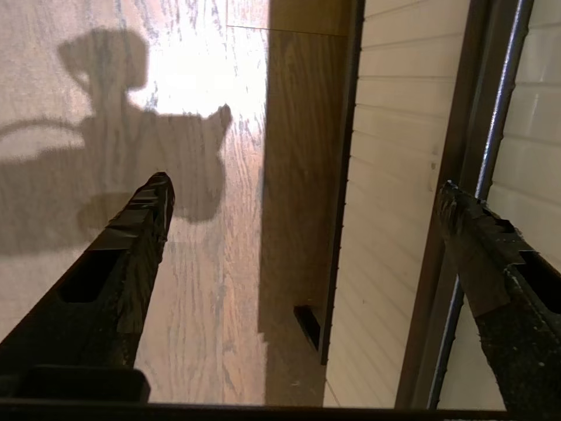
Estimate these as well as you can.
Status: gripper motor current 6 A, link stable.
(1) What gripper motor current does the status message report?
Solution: The gripper motor current is 6 A.
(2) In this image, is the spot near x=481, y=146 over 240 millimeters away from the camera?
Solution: Nope
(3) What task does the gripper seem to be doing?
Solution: opening or closing a slatted door
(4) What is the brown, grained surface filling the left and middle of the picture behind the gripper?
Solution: wood-grain floor
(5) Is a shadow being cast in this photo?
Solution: yes, on the left
